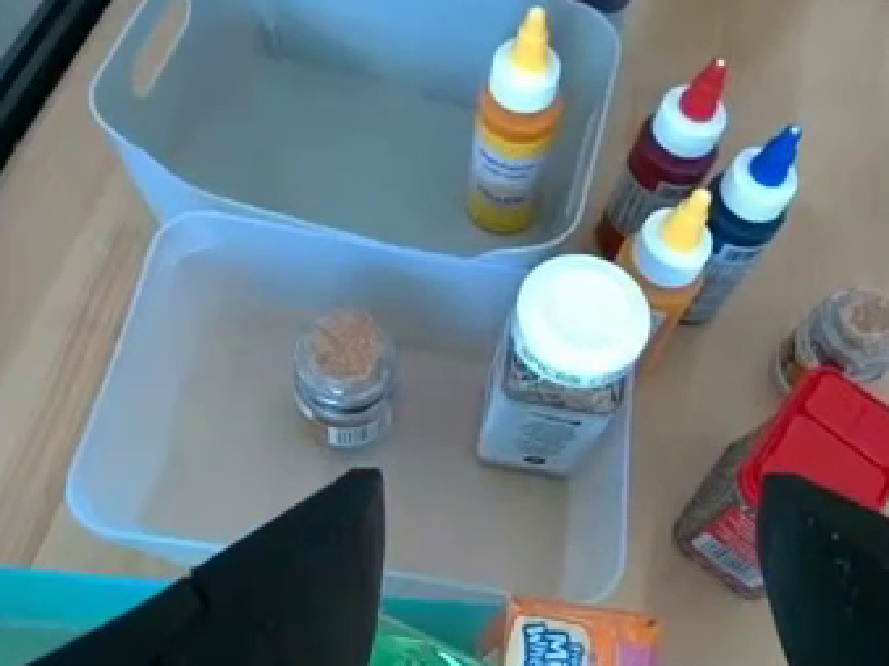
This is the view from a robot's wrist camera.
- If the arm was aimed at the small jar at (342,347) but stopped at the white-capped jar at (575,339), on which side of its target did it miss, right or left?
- right
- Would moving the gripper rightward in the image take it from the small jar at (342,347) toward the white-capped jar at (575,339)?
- yes
